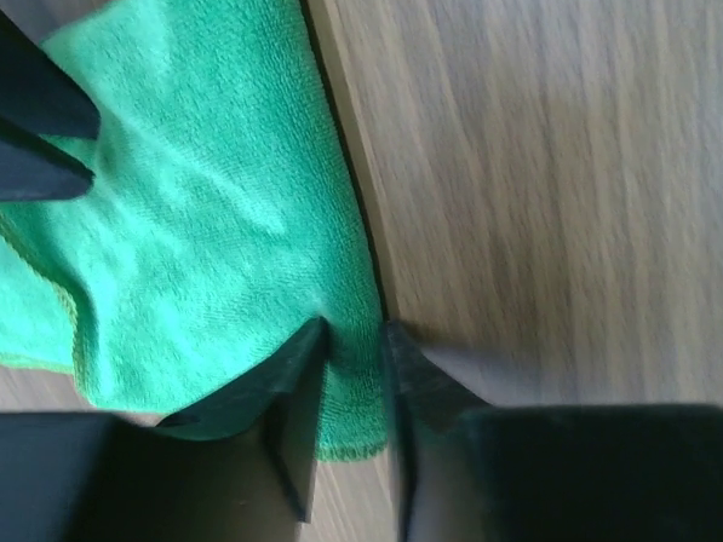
**Question:** In this photo, does point (268, 58) lie less than 50 mm from the point the shot was taken from?
**Answer:** Nope

**Question:** Give me the direct distance from point (268, 58) to point (257, 171).
**Answer:** Measured point to point, point (268, 58) and point (257, 171) are 30 mm apart.

**Question:** Are the camera and point (554, 265) separated by more than 210 mm?
**Answer:** Nope

**Question:** how far point (403, 322) from point (288, 376)
**Answer:** The vector from point (403, 322) to point (288, 376) has a length of 59 mm.

**Question:** What's the z-distance of point (403, 322) from the camera?
**Answer:** Point (403, 322) sits 147 mm from the camera.

**Question:** Distance of point (245, 349) from the lens?
**Answer:** The depth of point (245, 349) is 167 mm.

**Question:** Depth-wise, which is further back, point (34, 30) or point (257, 171)?
**Answer:** Ranking point (34, 30) and point (257, 171) by depth, the farther comes out as point (34, 30).

**Question:** Point (288, 376) — depth?
**Answer:** Seen from the camera, point (288, 376) lies at a depth of 95 mm.

